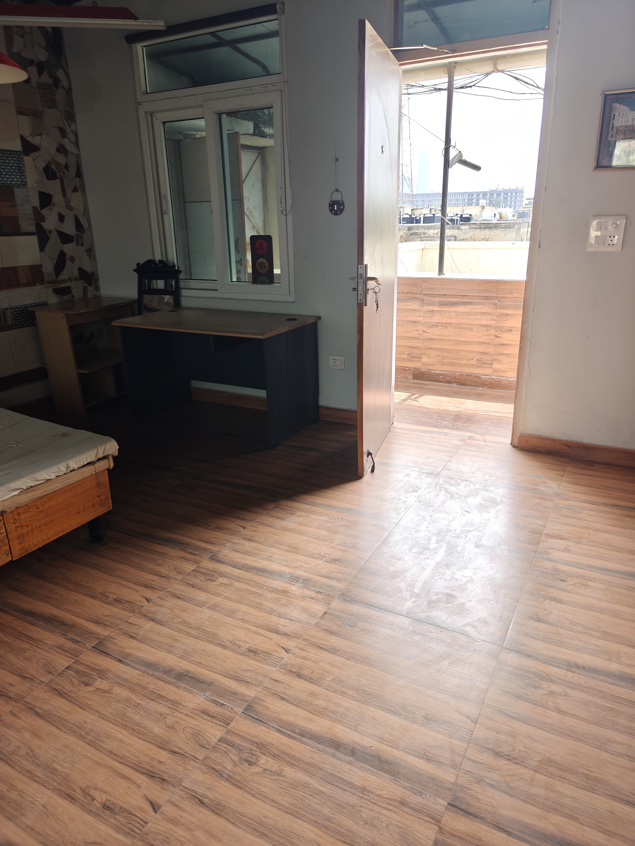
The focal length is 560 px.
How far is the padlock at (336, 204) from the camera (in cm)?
346.4
